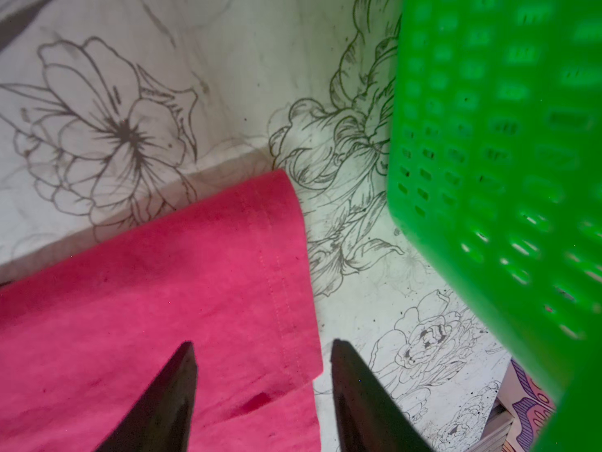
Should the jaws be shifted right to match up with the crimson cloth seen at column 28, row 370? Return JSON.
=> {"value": false}
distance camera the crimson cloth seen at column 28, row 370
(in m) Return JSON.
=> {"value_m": 0.098}
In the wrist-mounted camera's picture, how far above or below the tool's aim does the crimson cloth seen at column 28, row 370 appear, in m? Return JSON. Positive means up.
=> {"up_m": -0.006}
